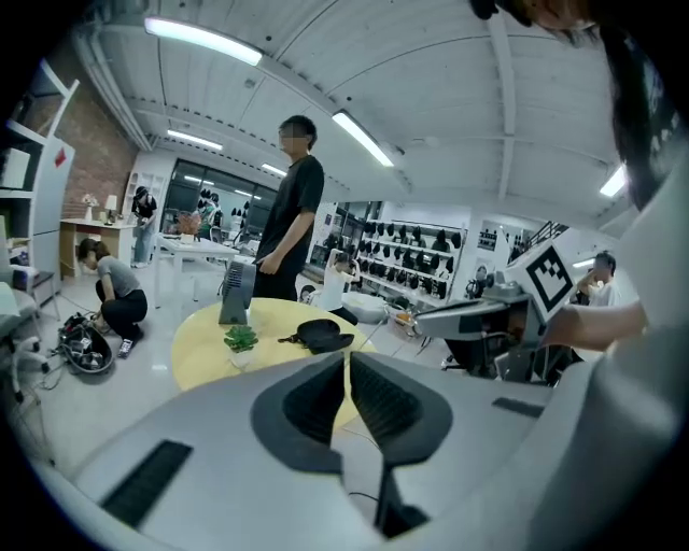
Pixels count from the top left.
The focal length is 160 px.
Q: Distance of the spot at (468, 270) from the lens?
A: 250 cm
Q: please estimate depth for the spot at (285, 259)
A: 89 cm
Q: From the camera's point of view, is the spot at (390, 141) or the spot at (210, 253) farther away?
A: the spot at (390, 141)
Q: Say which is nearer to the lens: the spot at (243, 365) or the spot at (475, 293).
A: the spot at (243, 365)
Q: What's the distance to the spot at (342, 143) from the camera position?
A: 238 cm
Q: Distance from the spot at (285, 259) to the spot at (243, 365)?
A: 67 cm
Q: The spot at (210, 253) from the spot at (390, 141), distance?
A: 274 cm
